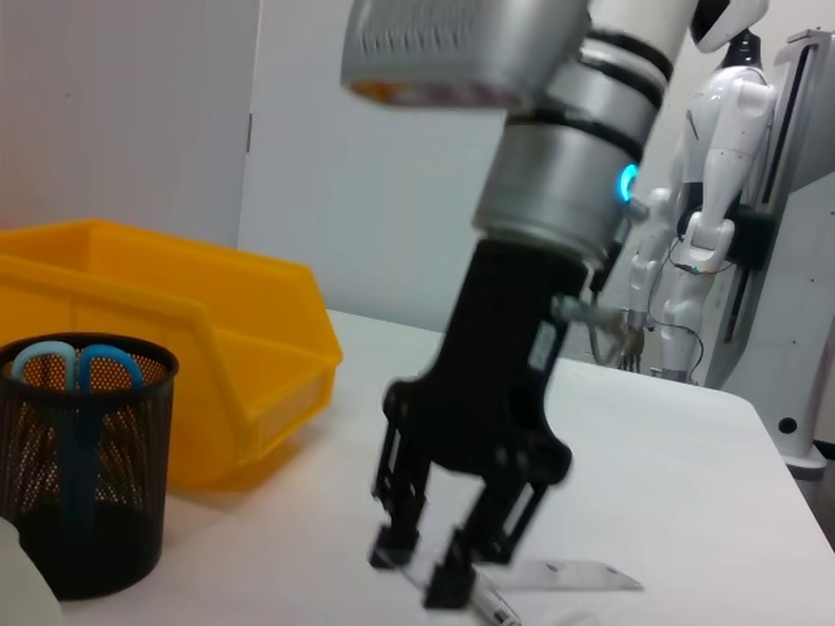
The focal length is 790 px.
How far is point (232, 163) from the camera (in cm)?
90.9
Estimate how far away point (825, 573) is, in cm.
50.2
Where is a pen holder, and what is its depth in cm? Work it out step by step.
Position in the image: (85, 510)
Endpoints: (89, 333), (89, 597)
Apparent size = 597 - 333 = 264 px
Physical size: about 13.0 cm
Depth = focal length * physical size / apparent size = 790 * 13.0 / 264 = 38.9 cm
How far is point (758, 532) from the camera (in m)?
0.542
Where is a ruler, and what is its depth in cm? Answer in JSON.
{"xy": [574, 575], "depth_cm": 45.6}
